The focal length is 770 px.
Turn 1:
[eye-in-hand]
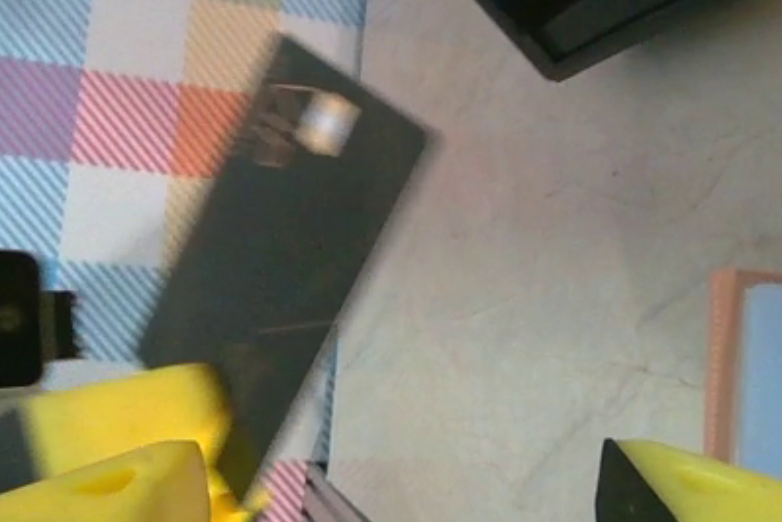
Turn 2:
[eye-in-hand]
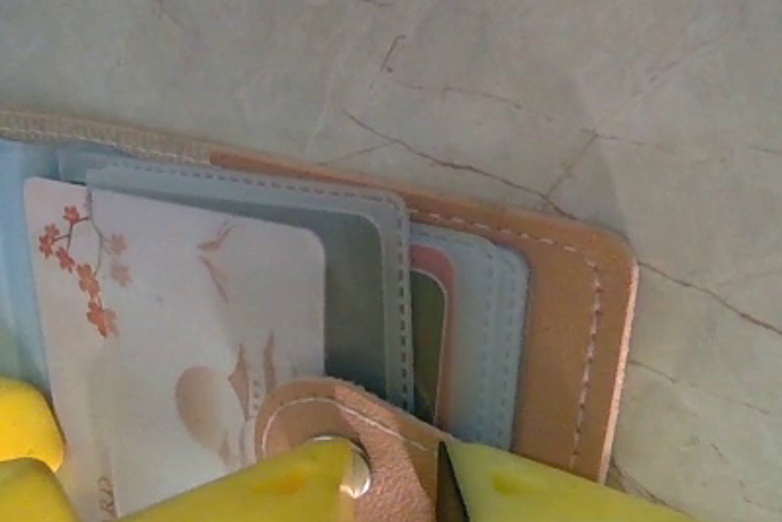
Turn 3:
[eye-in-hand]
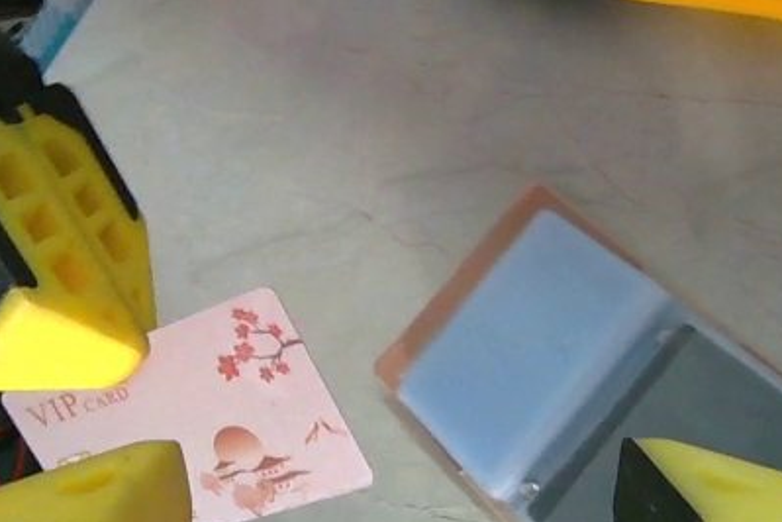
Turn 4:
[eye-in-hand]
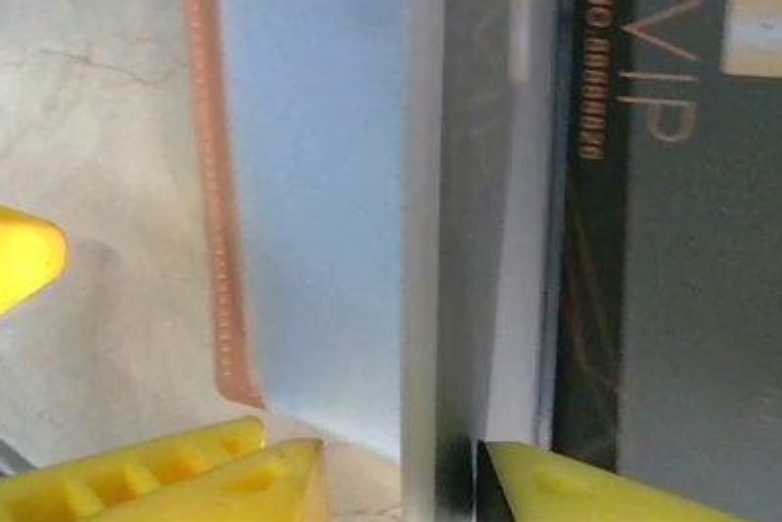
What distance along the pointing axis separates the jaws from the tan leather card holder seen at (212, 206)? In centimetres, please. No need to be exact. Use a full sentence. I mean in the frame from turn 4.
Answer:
The forward distance from the fingertips along the gripper's axis to the tan leather card holder seen at (212, 206) is 10 cm.
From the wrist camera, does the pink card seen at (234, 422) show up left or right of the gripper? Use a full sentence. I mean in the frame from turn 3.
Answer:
Horizontally, the pink card seen at (234, 422) is offset from the gripper to the left.
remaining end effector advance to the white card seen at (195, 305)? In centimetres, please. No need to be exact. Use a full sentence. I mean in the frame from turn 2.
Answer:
The gripper's remaining advance to be level with the white card seen at (195, 305) is 2 cm.
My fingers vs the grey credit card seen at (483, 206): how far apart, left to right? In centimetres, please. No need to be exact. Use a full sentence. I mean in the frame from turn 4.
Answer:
Taken left-right from the claw, the grey credit card seen at (483, 206) is located 1 cm right.
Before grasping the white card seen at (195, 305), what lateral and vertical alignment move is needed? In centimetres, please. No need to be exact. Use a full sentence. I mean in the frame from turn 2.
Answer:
Depth aside, aligning with the white card seen at (195, 305) needs a move of 3 cm left and 1 cm up.
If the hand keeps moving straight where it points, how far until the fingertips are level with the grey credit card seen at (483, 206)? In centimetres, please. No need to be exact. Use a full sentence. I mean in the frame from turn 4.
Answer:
Along where the gripper points, the separation between its tips and the grey credit card seen at (483, 206) is 2 cm.
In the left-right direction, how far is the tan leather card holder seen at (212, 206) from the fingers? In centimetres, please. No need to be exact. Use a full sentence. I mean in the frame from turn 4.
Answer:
The sideways correction needed to align the end effector with the tan leather card holder seen at (212, 206) is 5 cm left.
